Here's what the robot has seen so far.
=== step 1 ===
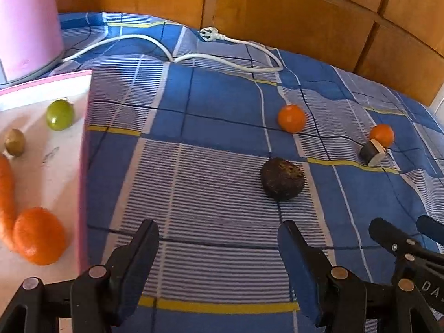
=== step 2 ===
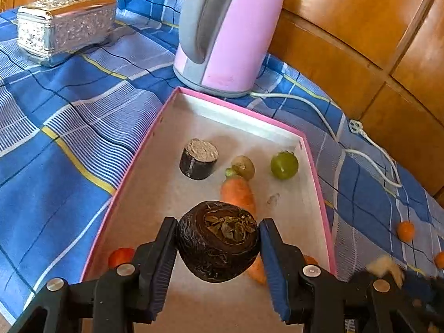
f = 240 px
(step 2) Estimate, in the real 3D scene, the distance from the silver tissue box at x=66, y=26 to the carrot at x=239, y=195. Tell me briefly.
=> It's about 35.5 cm.
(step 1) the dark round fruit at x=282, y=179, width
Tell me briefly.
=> Close to 4.2 cm.
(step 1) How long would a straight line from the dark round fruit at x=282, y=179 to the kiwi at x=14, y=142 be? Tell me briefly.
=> Roughly 25.6 cm in a straight line.
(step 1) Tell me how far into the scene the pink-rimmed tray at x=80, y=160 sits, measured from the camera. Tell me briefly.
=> Approximately 15.9 cm.
